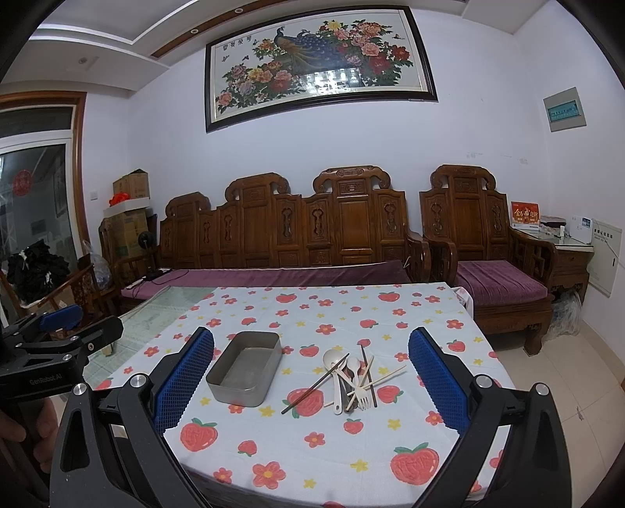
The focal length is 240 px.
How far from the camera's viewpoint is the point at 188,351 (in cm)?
9.1

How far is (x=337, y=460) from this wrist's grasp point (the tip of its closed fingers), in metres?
0.321

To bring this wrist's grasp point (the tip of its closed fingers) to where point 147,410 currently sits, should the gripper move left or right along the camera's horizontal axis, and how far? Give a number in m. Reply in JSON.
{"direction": "left", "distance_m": 0.057}

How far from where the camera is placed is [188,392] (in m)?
0.084

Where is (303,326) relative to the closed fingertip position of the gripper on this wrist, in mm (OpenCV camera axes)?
(-25, 152, 580)

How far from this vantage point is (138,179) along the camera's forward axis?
5.954 ft

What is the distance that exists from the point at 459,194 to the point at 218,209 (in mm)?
1798

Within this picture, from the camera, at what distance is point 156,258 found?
6.418 feet

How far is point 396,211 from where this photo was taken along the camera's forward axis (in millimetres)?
1483

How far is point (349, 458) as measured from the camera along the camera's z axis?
28.6cm

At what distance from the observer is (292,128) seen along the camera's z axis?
5.051ft

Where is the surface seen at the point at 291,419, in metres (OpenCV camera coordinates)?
(-0.037, 0.292, 0.383)

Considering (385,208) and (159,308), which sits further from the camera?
(385,208)

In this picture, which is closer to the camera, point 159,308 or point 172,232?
point 159,308

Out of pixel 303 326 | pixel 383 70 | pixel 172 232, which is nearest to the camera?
pixel 303 326

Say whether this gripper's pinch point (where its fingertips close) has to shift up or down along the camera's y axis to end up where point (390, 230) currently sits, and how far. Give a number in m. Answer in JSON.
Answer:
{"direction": "up", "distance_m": 0.250}

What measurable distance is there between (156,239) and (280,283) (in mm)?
1523

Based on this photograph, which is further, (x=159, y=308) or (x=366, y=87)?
(x=366, y=87)

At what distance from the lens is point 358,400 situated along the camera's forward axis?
39.4 cm

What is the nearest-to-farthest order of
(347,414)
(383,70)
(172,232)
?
1. (347,414)
2. (383,70)
3. (172,232)

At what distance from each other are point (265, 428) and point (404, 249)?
136.7cm

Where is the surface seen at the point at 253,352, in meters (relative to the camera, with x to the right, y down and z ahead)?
(-0.152, 0.234, 0.592)

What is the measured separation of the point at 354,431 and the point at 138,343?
0.733 meters

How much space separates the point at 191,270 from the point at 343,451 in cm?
186.5

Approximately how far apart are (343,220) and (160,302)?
3.955 ft

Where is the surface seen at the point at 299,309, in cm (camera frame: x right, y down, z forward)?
(-4.1, 15.6, 81.4)

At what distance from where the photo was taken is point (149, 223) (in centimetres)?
199.0
